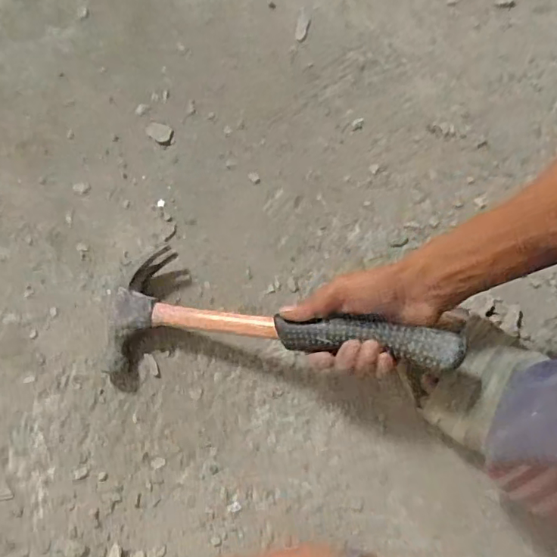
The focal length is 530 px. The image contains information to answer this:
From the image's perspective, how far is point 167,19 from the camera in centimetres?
64.0

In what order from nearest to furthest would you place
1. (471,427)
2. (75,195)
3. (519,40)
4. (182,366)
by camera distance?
1. (471,427)
2. (182,366)
3. (75,195)
4. (519,40)

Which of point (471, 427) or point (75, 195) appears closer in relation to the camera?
point (471, 427)

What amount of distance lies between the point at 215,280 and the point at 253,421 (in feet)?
0.485

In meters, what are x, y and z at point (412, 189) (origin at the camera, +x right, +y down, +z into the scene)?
(0.140, -0.092, 0.589)

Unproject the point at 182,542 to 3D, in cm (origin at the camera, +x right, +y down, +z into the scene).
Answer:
(-9.0, 24.5, 46.5)

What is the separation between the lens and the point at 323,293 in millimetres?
452

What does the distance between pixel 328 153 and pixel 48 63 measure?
0.336 metres

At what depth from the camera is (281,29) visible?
644 mm

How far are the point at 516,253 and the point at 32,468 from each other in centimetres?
46.2

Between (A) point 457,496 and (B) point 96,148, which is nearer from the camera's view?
(A) point 457,496

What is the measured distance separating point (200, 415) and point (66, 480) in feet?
0.459

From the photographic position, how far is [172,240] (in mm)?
562

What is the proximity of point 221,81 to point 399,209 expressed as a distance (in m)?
0.248

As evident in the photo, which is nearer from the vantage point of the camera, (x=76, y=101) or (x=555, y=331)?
(x=555, y=331)

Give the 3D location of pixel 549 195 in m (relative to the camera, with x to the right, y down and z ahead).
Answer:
(0.189, -0.056, 0.395)

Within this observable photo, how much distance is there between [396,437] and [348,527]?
9.5 cm

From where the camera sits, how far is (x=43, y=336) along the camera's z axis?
51.6 cm

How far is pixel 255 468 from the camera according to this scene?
0.488m

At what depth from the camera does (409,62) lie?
639 mm

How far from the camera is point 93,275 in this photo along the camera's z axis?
0.538 m

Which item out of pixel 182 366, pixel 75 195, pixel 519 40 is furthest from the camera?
pixel 519 40

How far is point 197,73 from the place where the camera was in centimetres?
62.4
